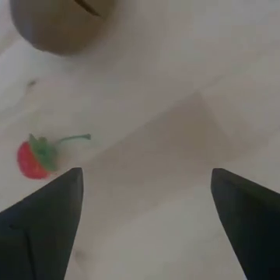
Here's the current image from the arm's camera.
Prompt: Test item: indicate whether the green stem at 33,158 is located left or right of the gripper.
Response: left

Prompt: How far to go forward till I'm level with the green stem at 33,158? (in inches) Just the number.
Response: 1.9

